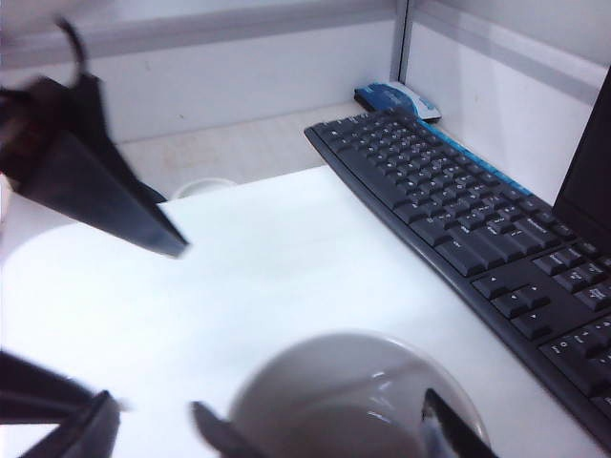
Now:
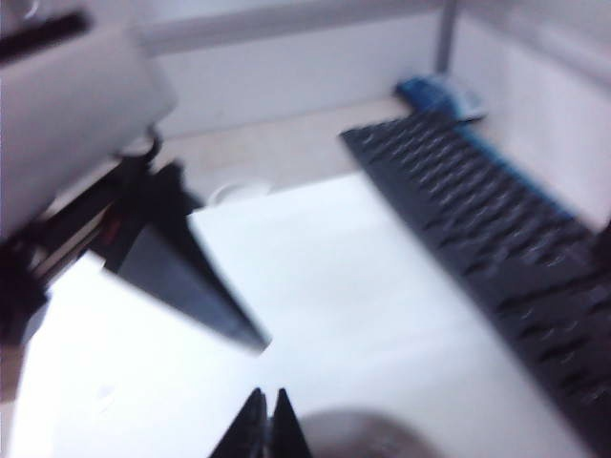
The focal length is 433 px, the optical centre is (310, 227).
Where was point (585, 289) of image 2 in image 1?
[546, 255]
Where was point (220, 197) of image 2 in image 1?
[182, 195]
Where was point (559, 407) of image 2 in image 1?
[531, 361]
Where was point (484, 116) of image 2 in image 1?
[440, 117]
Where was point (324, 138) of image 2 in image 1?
[289, 140]
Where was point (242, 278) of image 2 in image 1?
[211, 263]
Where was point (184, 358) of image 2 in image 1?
[152, 341]
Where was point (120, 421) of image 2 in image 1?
hidden
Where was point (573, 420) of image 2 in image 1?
[544, 371]
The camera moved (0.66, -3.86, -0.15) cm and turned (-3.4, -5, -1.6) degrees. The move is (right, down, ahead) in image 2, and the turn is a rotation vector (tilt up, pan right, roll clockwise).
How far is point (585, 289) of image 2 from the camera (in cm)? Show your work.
Same point in image 1: (546, 255)
Lens distortion: small
Without the rotation = (546, 255) rotated by (3.4, 5, 1.6) degrees = (596, 238)
Shift in y = 238 - 289 = -51 px
Pixels from centre = 238 - 227 = 11 px
Depth = (focal length × move down - pixels from centre × move ahead) / shift = (433 × (-3.86) - 11 × (-0.15)) / (-51) = (-1671.38 - (-1.65)) / (-51) = -1669.73 / (-51) = 32.7 cm
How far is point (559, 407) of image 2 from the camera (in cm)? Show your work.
Same point in image 1: (531, 361)
Lens distortion: small
Without the rotation = (531, 361) rotated by (3.4, 5, 1.6) degrees = (573, 346)
Shift in y = 346 - 407 = -61 px
Pixels from centre = 346 - 227 = 119 px
Depth = (focal length × move down - pixels from centre × move ahead) / shift = (433 × (-3.86) - 119 × (-0.15)) / (-61) = (-1671.38 - (-17.85)) / (-61) = -1653.53 / (-61) = 27.1 cm
